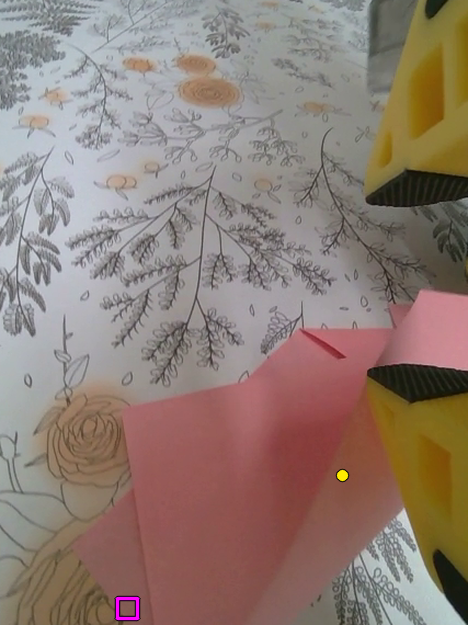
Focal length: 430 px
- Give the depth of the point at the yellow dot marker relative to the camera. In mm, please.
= 123
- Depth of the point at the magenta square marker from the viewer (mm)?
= 100
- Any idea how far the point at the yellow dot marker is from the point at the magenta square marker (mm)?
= 64
